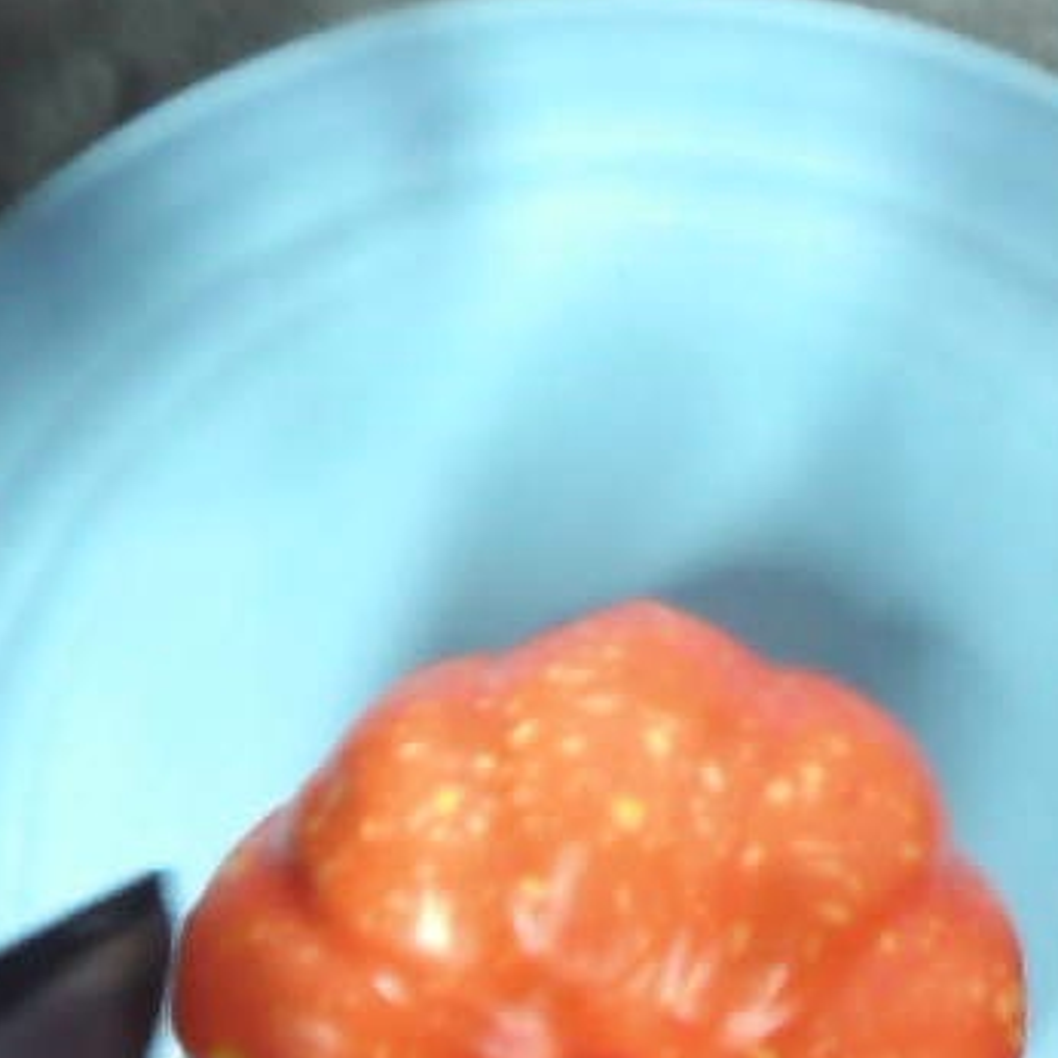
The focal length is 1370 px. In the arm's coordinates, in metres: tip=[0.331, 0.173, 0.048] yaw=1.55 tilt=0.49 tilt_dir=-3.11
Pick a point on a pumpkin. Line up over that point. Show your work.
Pumpkin: at (613, 1013)
Going straight down, the gripper lands at: (634, 907)
Error right in the picture ~ -0.001 m
Error up in the picture ~ -0.007 m
Picture right, in the arm's axes = (cos(yaw), sin(yaw)) = (cos(1.55), sin(1.55)) = (0.021, 1.000)
Picture up, in the arm's axes = (-sin(yaw), cos(yaw)) = (-1.000, 0.021)
Move = error right * picture right + error up * picture up = -0.001 * (0.021, 1.000) + (-0.007) * (-1.000, 0.021) = (0.007, -0.001) m
Goal = tip + move = (0.331, 0.173) + (0.007, -0.001) = (0.338, 0.172) m
Distance to move = sqrt(0.007**2 + (-0.001)**2) = 0.007 m
Already lined up (within 0.02 m)? 0.007 < 0.02, so yes
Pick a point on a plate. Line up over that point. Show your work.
Plate: at (613, 310)
Going straight down, the gripper lands at: (634, 907)
Error right in the picture ~ -0.004 m
Error up in the picture ~ 0.071 m
Picture right, in the arm's axes = (cos(yaw), sin(yaw)) = (cos(1.55), sin(1.55)) = (0.021, 1.000)
Picture up, in the arm's axes = (-sin(yaw), cos(yaw)) = (-1.000, 0.021)
Move = error right * picture right + error up * picture up = -0.004 * (0.021, 1.000) + 0.071 * (-1.000, 0.021) = (-0.071, -0.003) m
Goal = tip + move = (0.331, 0.173) + (-0.071, -0.003) = (0.260, 0.170) m
Distance to move = sqrt((-0.071)**2 + (-0.003)**2) = 0.071 m
Already lined up (within 0.02 m)? 0.071 >= 0.02, so no
